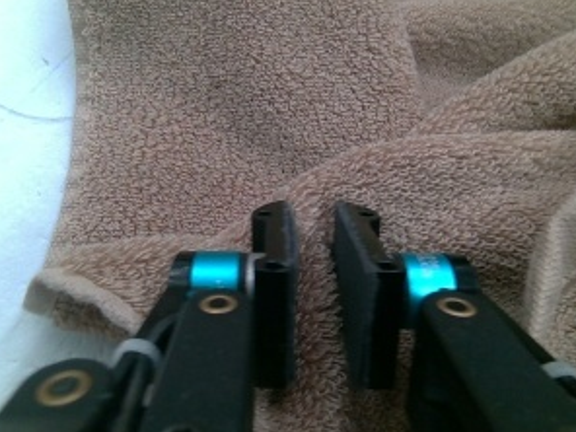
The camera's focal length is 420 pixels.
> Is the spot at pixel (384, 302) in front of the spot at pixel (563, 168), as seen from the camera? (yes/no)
yes
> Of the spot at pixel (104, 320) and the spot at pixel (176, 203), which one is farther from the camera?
spot at pixel (176, 203)
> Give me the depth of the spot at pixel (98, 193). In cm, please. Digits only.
10.6
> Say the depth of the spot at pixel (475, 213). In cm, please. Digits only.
10.8
